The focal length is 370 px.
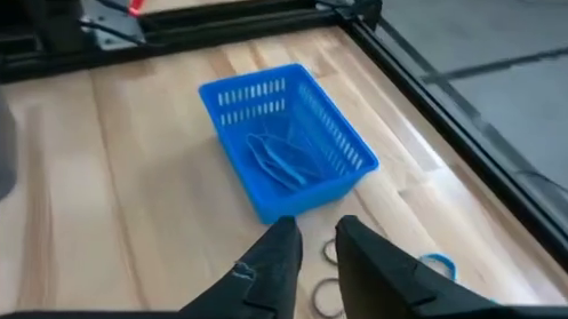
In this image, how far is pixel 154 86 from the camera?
43.9 cm

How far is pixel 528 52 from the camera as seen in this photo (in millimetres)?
2162

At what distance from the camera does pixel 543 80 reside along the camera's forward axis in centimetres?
199.3

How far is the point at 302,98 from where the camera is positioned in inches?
15.75

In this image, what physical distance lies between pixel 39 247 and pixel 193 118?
190 mm

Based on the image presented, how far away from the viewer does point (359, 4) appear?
54.2 cm

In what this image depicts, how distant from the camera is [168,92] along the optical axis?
43.6 cm

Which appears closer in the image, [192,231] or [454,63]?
[192,231]

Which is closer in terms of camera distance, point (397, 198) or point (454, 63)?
point (397, 198)

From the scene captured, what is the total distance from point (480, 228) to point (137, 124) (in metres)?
0.363

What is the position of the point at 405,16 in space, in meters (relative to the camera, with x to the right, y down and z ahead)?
(0.746, -0.878, 2.300)

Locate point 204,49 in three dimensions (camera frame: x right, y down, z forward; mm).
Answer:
(-105, -144, 495)

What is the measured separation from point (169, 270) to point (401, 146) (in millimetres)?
270

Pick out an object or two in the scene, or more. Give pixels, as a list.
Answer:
- blue basket (301, 185)

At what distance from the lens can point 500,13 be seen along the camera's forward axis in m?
2.428

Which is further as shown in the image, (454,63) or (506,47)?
(506,47)

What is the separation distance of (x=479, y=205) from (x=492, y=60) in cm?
204.6

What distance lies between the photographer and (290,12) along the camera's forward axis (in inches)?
21.51
